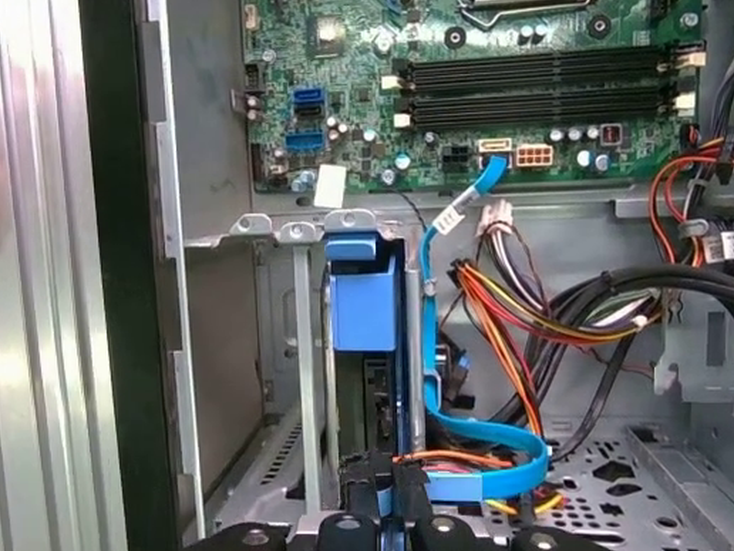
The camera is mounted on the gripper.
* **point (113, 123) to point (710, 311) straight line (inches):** 11
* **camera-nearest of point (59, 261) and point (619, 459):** point (619, 459)
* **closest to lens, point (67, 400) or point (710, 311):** point (710, 311)
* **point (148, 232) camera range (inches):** 7
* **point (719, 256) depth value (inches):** 11
